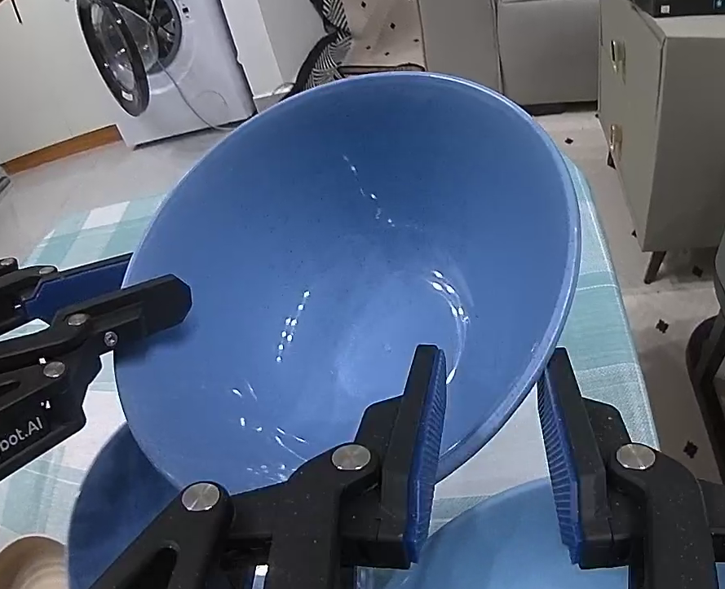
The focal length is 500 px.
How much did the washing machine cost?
The photo can't tell me what it cost.

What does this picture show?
Black robotic grippers are holding up a tilted, shiny blue bowl above a table with a checked cloth, with more dishes below and a washing machine in the background.

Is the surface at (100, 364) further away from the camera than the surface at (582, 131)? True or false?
False.

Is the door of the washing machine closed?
No, it's open.

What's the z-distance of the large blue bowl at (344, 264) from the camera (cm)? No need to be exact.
22

